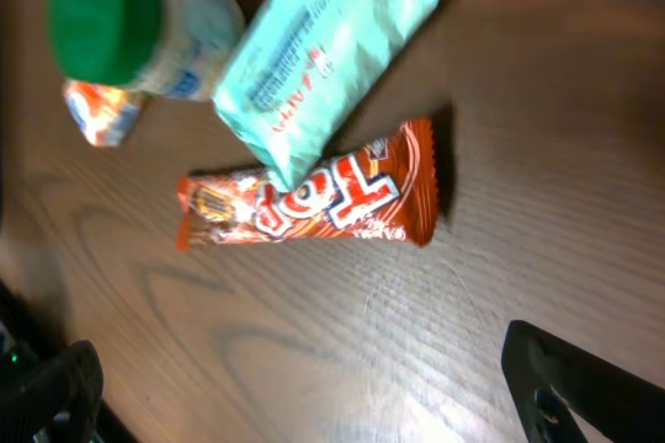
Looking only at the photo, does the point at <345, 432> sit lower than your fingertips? Yes
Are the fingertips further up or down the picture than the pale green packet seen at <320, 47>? Down
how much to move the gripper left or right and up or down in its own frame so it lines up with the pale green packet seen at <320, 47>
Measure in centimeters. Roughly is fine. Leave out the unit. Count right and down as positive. [1, -7]
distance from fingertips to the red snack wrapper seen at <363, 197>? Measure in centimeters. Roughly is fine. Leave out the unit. 10
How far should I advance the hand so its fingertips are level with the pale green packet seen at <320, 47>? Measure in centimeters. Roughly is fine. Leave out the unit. 11
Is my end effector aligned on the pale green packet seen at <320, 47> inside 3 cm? No
